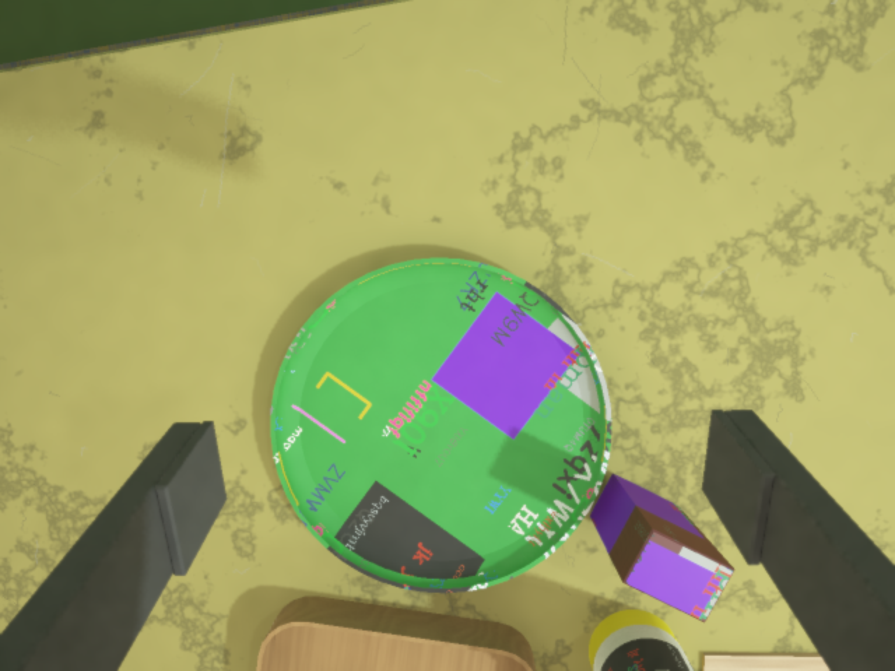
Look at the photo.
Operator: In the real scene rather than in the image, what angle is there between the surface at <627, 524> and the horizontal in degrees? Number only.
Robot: 90
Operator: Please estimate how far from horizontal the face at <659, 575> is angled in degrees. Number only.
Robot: 0
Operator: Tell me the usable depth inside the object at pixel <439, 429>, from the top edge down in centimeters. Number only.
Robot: 1.1
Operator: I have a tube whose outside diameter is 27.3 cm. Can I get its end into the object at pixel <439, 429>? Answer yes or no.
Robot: no
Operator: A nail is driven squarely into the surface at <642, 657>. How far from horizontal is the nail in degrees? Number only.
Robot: 0
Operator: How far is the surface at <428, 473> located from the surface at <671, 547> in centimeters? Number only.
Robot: 12.2
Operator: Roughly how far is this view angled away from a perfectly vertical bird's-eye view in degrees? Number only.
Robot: 6
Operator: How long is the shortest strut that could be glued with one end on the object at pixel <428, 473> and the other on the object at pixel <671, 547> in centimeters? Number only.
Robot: 0.6
